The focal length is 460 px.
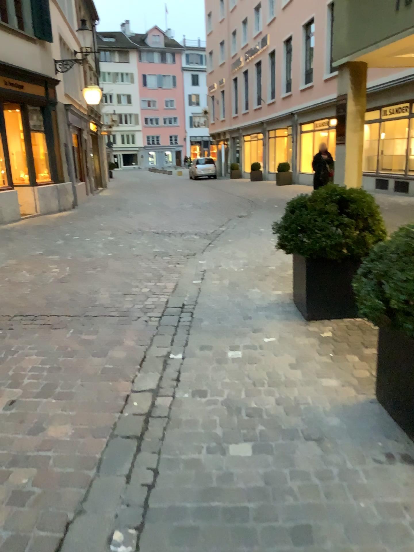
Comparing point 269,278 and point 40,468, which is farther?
point 269,278

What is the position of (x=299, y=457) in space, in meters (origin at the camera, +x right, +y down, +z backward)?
(0.40, 0.81, -1.97)

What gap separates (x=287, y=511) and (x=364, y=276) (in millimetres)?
1065

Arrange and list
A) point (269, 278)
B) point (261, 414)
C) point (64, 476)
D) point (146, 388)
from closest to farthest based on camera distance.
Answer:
point (64, 476)
point (261, 414)
point (146, 388)
point (269, 278)

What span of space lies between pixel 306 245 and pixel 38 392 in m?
2.04

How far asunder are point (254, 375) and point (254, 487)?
963 millimetres

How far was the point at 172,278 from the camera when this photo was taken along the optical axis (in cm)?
492

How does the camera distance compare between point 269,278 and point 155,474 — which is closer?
point 155,474

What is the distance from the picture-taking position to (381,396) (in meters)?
2.19

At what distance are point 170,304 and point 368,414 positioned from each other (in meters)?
2.19

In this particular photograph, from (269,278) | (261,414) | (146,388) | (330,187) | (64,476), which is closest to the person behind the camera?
(64,476)

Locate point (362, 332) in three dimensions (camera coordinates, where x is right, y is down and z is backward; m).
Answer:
(1.11, 0.44, -3.24)

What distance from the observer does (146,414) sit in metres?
2.36

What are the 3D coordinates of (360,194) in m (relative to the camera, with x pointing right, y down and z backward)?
(1.19, -0.59, -3.52)

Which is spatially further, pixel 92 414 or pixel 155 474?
pixel 92 414

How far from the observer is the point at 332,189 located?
142 inches

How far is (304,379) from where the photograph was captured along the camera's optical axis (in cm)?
263

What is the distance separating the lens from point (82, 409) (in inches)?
94.3

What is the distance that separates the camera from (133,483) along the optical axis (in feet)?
6.12

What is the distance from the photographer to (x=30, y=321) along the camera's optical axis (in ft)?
12.1

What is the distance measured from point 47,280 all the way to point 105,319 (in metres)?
1.53

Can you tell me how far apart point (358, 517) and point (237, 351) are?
152 cm

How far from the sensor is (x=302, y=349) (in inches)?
120
